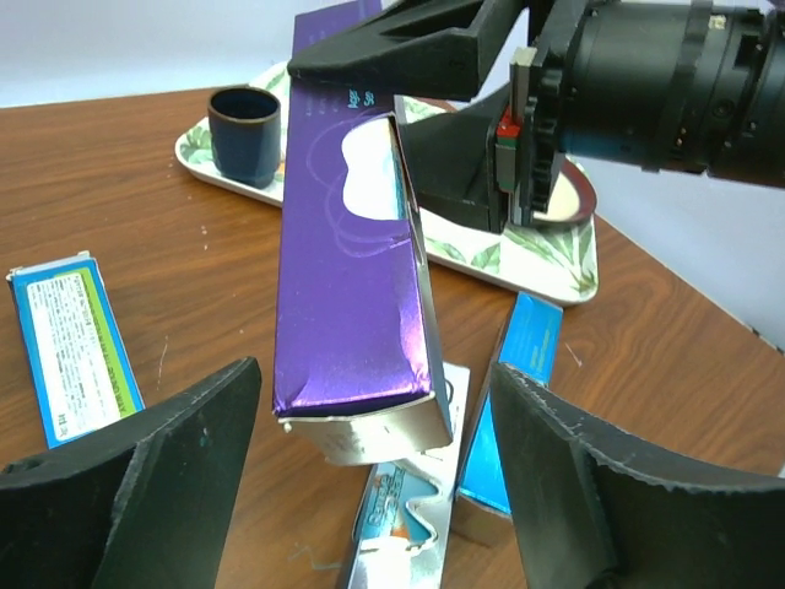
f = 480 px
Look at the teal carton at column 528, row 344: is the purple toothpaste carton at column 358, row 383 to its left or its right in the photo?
left
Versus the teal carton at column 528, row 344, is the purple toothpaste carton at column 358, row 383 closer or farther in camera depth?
closer
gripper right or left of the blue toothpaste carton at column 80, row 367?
right
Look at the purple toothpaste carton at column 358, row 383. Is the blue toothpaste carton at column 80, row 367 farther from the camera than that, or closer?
farther
